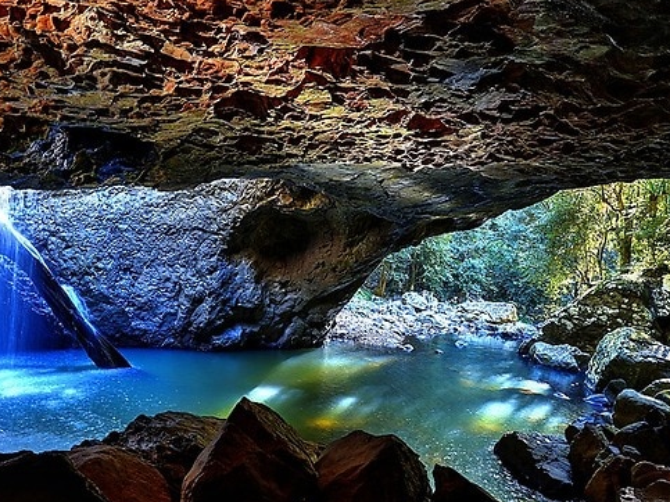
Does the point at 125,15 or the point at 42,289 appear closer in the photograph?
the point at 125,15

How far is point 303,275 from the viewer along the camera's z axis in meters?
10.6

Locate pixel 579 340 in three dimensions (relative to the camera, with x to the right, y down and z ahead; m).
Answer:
(4.84, 1.81, 12.05)

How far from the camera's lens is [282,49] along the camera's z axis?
3397mm

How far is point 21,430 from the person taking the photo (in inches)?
207

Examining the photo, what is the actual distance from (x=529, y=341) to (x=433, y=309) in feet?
22.8

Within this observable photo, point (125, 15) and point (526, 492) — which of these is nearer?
point (125, 15)

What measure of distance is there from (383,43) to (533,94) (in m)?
1.36

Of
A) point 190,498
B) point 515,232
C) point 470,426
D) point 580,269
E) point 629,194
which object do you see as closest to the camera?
point 190,498

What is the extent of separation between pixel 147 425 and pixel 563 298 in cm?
1991

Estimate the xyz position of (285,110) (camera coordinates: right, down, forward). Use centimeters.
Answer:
(-43, -115, 454)

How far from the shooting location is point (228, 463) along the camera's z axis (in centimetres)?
252

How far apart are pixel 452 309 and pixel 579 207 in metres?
5.31

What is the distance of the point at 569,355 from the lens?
11.3m

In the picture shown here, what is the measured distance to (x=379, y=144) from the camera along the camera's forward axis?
5.50 meters

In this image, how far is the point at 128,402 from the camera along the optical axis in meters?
6.70

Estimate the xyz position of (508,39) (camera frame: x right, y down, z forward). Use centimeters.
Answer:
(94, -117, 323)

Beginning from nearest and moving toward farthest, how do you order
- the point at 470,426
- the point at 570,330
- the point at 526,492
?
the point at 526,492 → the point at 470,426 → the point at 570,330

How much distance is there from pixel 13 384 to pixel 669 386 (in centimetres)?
884

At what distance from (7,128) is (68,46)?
5.70ft

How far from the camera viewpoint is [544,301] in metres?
22.8

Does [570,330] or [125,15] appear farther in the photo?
[570,330]

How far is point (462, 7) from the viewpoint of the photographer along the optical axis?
9.40ft
